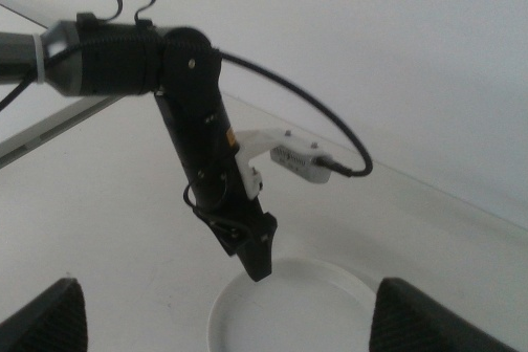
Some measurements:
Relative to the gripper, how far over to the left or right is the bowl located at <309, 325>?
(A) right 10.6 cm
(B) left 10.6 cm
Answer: A
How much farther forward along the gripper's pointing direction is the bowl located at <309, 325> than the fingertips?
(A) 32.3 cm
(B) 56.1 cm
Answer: A
